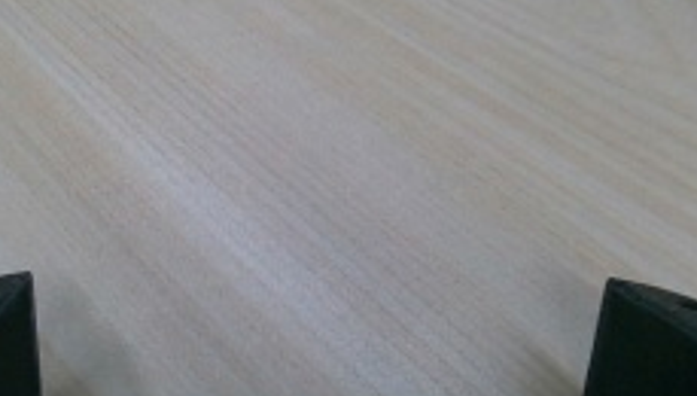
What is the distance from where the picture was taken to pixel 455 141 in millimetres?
133

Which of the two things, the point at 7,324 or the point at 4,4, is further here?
the point at 4,4

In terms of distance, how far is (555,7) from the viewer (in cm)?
15.7

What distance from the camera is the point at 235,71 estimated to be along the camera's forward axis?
0.14 metres

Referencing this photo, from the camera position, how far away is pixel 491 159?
13.1cm

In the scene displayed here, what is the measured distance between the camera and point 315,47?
142 mm

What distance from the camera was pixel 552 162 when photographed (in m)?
0.13

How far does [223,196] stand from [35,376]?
0.05 metres

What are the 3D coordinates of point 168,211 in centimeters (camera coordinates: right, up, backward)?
(-3.2, -0.2, -11.6)

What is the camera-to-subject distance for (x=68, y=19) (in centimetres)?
13.8

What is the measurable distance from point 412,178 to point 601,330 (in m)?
0.05

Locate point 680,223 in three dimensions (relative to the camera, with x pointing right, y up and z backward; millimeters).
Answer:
(58, -5, -128)

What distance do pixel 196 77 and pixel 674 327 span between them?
9.5 cm

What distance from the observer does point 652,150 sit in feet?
0.45

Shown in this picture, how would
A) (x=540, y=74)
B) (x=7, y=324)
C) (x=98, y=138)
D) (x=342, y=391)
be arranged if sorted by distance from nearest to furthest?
1. (x=7, y=324)
2. (x=342, y=391)
3. (x=98, y=138)
4. (x=540, y=74)

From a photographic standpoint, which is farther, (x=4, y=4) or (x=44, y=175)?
(x=4, y=4)

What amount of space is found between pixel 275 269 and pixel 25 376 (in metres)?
0.05

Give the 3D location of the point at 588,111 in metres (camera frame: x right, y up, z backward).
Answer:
(0.046, 0.017, -0.141)

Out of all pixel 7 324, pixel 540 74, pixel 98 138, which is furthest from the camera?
pixel 540 74

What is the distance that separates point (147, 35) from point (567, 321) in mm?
99

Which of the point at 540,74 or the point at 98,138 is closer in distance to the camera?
the point at 98,138

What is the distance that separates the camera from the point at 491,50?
0.15 metres

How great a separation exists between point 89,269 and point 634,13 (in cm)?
12.8
